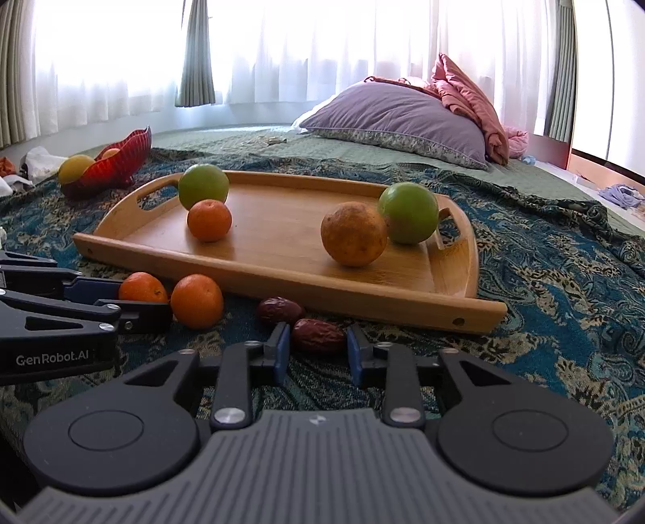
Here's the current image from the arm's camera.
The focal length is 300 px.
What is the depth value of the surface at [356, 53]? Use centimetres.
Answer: about 136.5 cm
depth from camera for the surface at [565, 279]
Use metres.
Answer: about 0.231 m
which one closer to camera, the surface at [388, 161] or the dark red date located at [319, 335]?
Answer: the dark red date located at [319, 335]
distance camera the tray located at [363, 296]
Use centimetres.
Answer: about 17.5 cm
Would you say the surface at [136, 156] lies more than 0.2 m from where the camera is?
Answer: yep
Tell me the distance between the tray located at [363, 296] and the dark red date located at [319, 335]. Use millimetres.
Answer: about 37 mm
